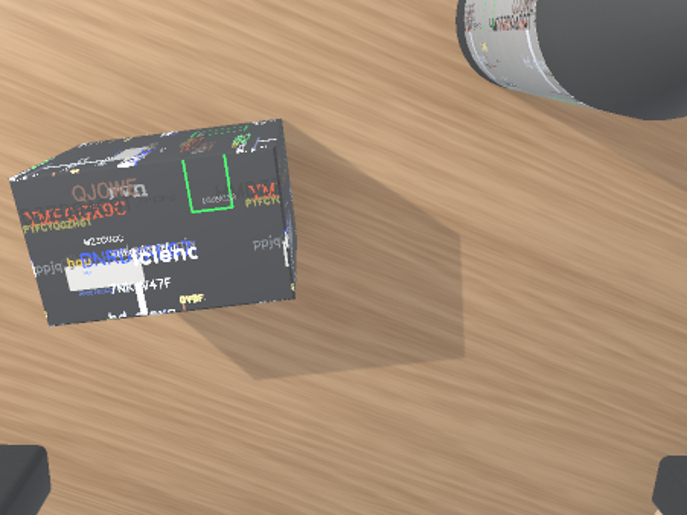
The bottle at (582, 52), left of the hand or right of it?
Right!

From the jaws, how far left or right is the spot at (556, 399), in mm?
My estimate is 114 millimeters right.

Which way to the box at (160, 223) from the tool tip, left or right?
Confirmed: left.

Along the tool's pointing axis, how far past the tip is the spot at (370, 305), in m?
Still 0.189 meters.

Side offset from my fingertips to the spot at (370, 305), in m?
Something like 0.023 meters right.

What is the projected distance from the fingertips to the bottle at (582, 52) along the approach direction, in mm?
67 millimeters from the fingertips.

